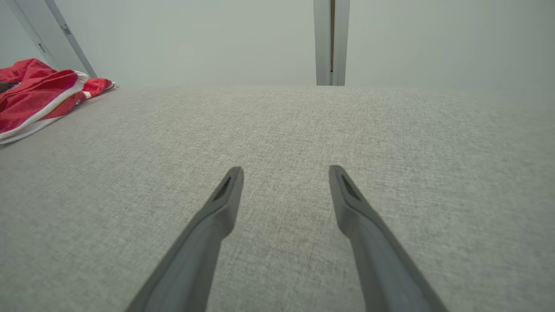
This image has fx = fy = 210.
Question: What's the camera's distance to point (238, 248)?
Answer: 10.4 cm.

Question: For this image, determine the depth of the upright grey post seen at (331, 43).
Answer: It's 51.5 cm away.

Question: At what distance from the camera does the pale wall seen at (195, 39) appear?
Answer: Roughly 63.7 cm.

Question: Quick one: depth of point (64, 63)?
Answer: That's 84.7 cm.

